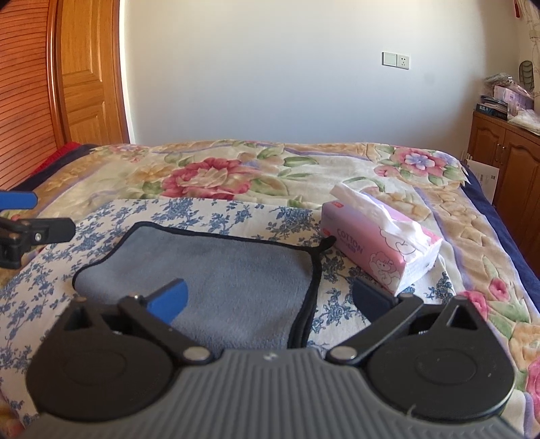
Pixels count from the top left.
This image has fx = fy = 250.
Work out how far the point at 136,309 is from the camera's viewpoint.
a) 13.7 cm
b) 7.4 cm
b
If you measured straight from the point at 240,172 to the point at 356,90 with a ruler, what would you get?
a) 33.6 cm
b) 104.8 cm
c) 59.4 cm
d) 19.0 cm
b
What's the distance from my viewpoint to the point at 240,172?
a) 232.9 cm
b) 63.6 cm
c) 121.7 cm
b
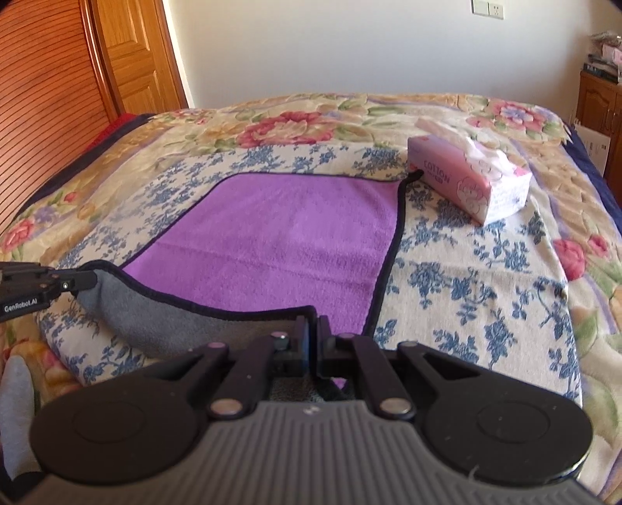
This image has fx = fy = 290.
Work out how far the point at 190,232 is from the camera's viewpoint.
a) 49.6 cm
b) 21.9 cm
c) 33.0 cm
c
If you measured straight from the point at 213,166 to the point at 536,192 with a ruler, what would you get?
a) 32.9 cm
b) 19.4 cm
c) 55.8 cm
c
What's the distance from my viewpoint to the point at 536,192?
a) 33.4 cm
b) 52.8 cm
a
